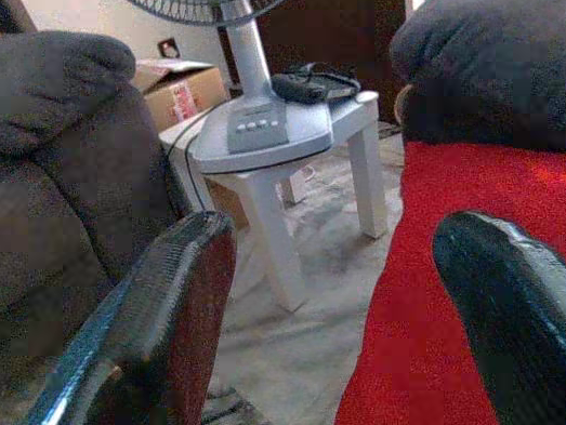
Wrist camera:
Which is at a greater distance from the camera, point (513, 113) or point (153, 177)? point (153, 177)
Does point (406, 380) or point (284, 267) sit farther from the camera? point (284, 267)
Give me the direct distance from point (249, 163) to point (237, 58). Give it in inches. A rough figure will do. approx. 8 in
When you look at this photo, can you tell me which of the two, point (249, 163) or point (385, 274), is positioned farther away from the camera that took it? point (249, 163)
